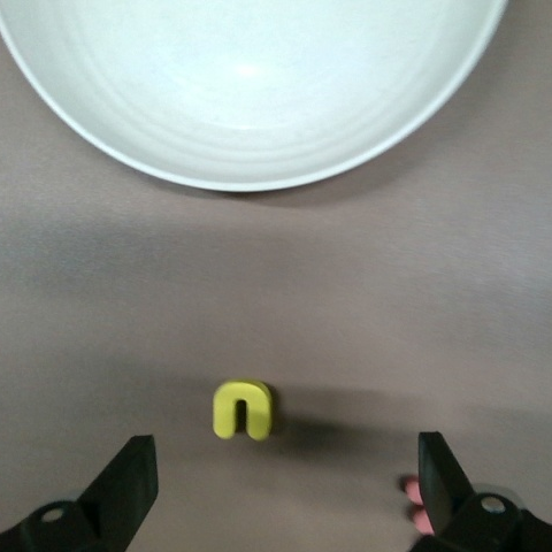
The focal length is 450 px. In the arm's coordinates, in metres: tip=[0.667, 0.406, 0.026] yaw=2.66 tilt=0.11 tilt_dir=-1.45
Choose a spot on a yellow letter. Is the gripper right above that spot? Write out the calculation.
Yellow letter: pixel (252, 391)
Going straight down, the gripper lands at: (296, 411)
Error right in the picture ≈ -0.018 m
Error up in the picture ≈ 0.011 m
Picture right, in the arm's axes = (cos(yaw), sin(yaw)) = (cos(2.66), sin(2.66)) = (-0.886, 0.463)
Picture up, in the arm's axes = (-sin(yaw), cos(yaw)) = (-0.463, -0.886)
Move = error right × picture right + error up × picture up = -0.018 × (-0.886, 0.463) + 0.011 × (-0.463, -0.886) = (0.011, -0.018) m
Goal = tip + move = (0.667, 0.406) + (0.011, -0.018) = (0.678, 0.388) m
Length of the move = √(0.011² + (-0.018)²) = 0.021 m
Lined up (within 0.02 m)? 0.021 ≥ 0.02, so no
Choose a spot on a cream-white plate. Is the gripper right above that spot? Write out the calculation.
Cream-white plate: pixel (216, 94)
Going straight down, the gripper lands at: (296, 411)
Error right in the picture ≈ -0.032 m
Error up in the picture ≈ 0.137 m
Picture right, in the arm's axes = (cos(yaw), sin(yaw)) = (cos(2.66), sin(2.66)) = (-0.886, 0.463)
Picture up, in the arm's axes = (-sin(yaw), cos(yaw)) = (-0.463, -0.886)
Move = error right × picture right + error up × picture up = -0.032 × (-0.886, 0.463) + 0.137 × (-0.463, -0.886) = (-0.035, -0.136) m
Goal = tip + move = (0.667, 0.406) + (-0.035, -0.136) = (0.632, 0.270) m
Length of the move = √((-0.035)² + (-0.136)²) = 0.140 m
Lined up (within 0.02 m)? 0.140 ≥ 0.02, so no
